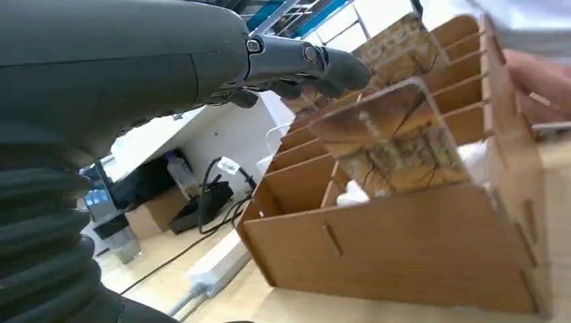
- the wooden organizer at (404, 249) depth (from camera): 16.0 centimetres
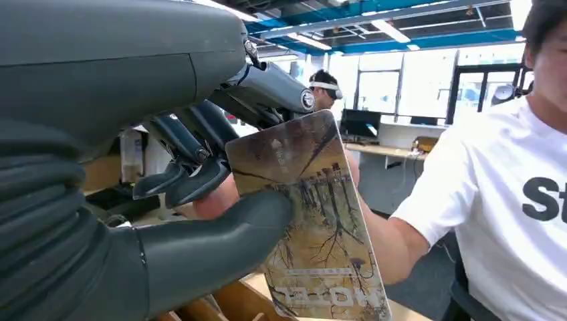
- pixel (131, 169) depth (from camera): 77.0 centimetres
